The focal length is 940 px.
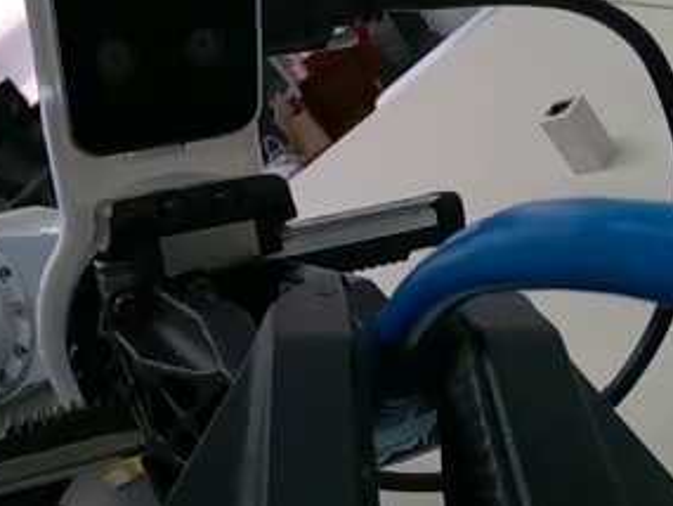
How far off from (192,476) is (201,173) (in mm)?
128

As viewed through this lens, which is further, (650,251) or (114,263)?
(114,263)

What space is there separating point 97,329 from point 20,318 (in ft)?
0.27

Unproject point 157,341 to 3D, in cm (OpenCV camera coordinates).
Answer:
(-3.1, 1.5, 16.1)

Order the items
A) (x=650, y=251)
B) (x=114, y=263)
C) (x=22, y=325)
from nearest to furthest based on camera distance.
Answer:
(x=650, y=251), (x=114, y=263), (x=22, y=325)

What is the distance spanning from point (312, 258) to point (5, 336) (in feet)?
0.37

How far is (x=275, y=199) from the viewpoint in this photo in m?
0.18

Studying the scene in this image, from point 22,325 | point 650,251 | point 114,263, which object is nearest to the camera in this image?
point 650,251

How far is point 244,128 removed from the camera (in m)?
0.19

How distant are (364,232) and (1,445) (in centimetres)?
8.8

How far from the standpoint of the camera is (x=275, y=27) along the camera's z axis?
192 mm

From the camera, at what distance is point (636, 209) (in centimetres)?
6.2

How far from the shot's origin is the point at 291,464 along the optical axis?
66mm

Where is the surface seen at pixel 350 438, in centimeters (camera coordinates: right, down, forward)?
(0.1, 1.3, 6.8)

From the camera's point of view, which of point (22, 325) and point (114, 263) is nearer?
point (114, 263)

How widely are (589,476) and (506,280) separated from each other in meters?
0.01

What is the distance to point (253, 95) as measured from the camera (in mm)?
187

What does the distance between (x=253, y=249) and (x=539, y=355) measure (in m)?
0.11

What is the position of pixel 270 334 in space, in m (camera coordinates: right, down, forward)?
(-0.006, 0.007, 0.080)

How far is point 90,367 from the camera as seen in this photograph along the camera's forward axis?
0.19 metres

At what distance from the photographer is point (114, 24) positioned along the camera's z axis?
0.558ft

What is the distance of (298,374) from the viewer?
2.92 inches
